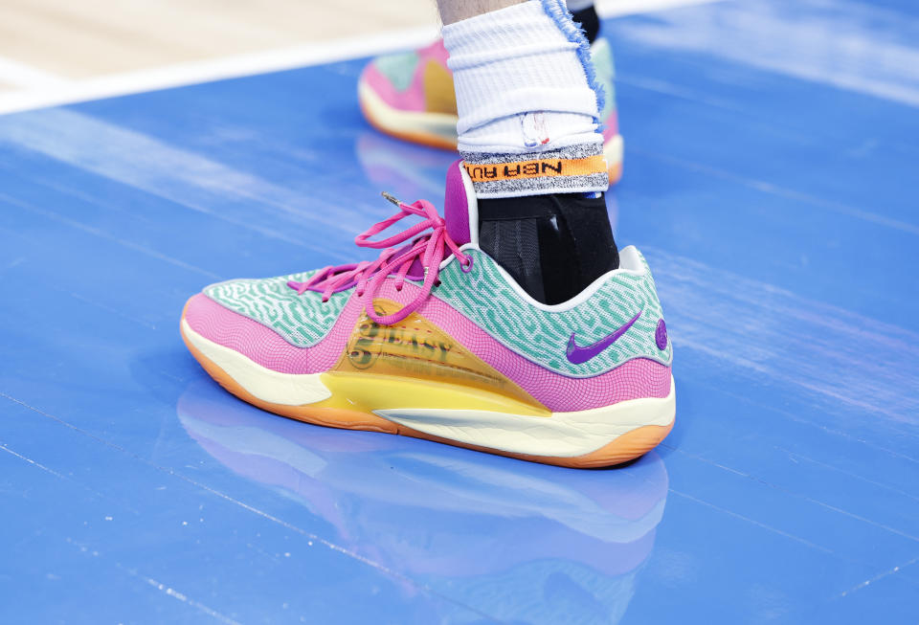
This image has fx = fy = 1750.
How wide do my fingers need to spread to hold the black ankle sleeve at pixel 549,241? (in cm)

Approximately 8.9cm

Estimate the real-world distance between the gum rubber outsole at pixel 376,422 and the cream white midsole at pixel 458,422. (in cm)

Approximately 5.7cm

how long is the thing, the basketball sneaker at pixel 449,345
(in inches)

Approximately 12.2in

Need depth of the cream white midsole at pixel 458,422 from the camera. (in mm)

Approximately 1114mm

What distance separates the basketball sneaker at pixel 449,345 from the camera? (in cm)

Approximately 111.4cm

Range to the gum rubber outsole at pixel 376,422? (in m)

Approximately 1.136m

